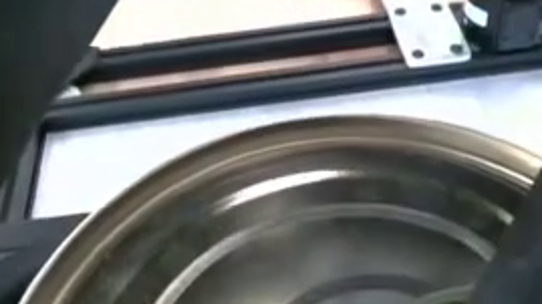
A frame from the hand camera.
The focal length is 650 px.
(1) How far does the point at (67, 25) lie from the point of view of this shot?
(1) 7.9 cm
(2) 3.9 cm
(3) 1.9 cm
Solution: (1) 7.9 cm
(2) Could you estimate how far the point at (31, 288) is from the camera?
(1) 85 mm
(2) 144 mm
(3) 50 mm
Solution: (1) 85 mm
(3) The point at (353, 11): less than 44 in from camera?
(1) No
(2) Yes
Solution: (2) Yes
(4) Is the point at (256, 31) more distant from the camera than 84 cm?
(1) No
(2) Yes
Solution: (1) No
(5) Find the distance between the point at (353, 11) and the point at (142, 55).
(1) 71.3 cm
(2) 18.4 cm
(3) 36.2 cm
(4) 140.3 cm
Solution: (2) 18.4 cm
